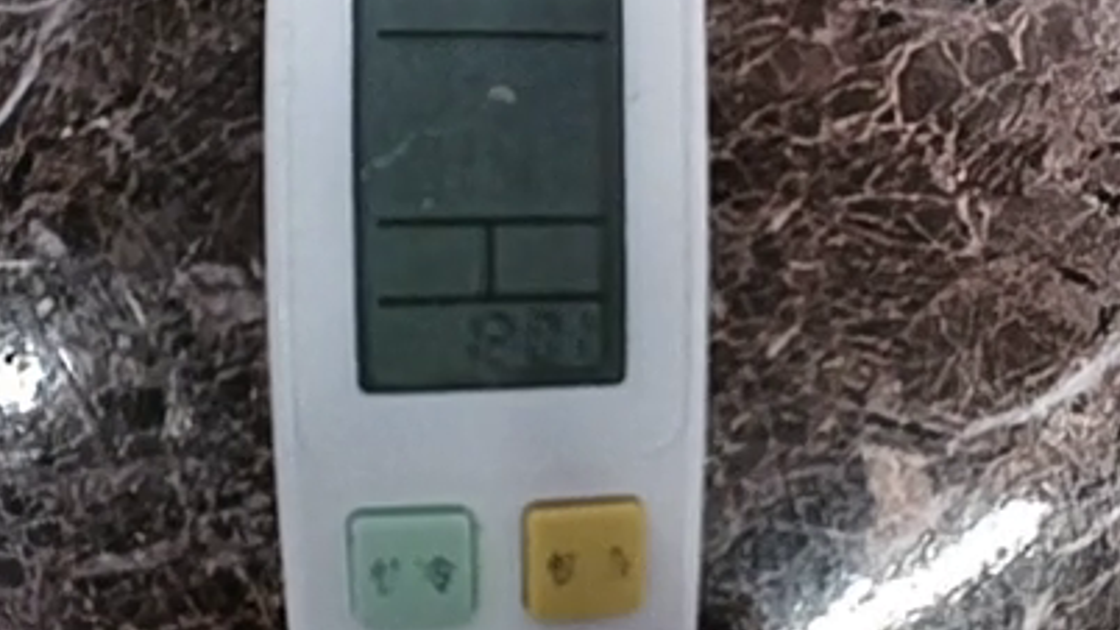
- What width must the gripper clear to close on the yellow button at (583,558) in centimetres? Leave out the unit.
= 1.0
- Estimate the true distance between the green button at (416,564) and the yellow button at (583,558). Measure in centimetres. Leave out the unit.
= 1.4
